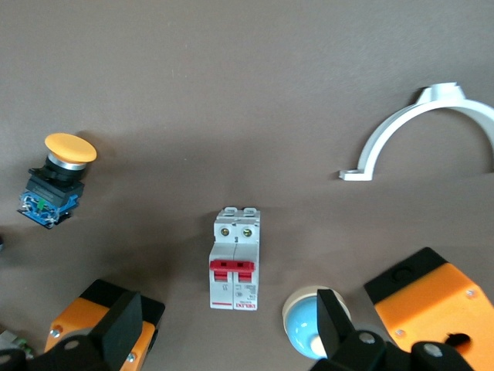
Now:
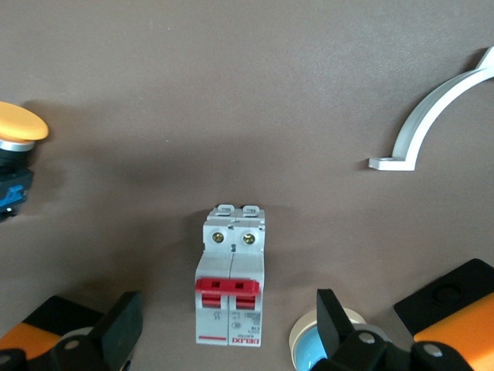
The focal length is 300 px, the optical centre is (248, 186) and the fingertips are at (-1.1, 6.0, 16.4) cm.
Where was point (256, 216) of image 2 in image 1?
[253, 215]
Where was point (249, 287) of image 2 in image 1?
[247, 266]
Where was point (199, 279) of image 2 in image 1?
[212, 261]
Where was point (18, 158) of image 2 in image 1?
[76, 174]
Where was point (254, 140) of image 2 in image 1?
[251, 157]
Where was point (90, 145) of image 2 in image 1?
[127, 163]
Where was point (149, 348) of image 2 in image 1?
[175, 313]
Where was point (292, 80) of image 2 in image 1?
[279, 113]
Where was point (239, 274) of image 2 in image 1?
[240, 257]
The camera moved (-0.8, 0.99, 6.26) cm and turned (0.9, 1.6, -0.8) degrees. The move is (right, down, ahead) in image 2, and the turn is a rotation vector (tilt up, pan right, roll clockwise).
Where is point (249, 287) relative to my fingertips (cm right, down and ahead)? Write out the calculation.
Same point in image 1: (247, 266)
Lens distortion: small
With the camera's turn undone = (247, 266) rotated by (-0.9, -1.6, 0.8) degrees = (237, 271)
Disparity in y = 271 - 287 = -16 px
Pixels from centre = 271 - 186 = 85 px
Depth = (focal length * move down - pixels from centre * move ahead) / disparity = (300 * 0.99 - 85 * 6.26) / (-16) = (297 - 532.1) / (-16) = -235.1 / (-16) = 14.7 cm
Right of the camera = (x - centre x) * depth / focal length = (249 - 248) * 14.7 / 300 = 0.0 cm
Down from the camera = (y - centre y) * depth / focal length = (287 - 186) * 14.7 / 300 = 4.9 cm
From the fingertips = (right, down, depth) - fingertips = (0.0, 4.9, 14.7) - (-1.1, 6.0, 16.4) = (1.1, -1.1, -1.7) cm
Is that point where the fingertips would close? maybe
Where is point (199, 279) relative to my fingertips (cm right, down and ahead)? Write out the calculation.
Same point in image 1: (212, 261)
Lens distortion: small
With the camera's turn undone = (212, 261) rotated by (-0.9, -1.6, 0.8) degrees = (202, 266)
Disparity in y = 266 - 279 = -13 px
Pixels from centre = 266 - 186 = 80 px
Depth = (focal length * move down - pixels from centre * move ahead) / disparity = (300 * 0.99 - 80 * 6.26) / (-13) = (297 - 500.8) / (-13) = -203.8 / (-13) = 15.7 cm
Right of the camera = (x - centre x) * depth / focal length = (199 - 248) * 15.7 / 300 = -2.6 cm
Down from the camera = (y - centre y) * depth / focal length = (279 - 186) * 15.7 / 300 = 4.9 cm
From the fingertips = (right, down, depth) - fingertips = (-2.6, 4.9, 15.7) - (-1.1, 6.0, 16.4) = (-1.5, -1.1, -0.7) cm
Is that point where the fingertips would close? maybe
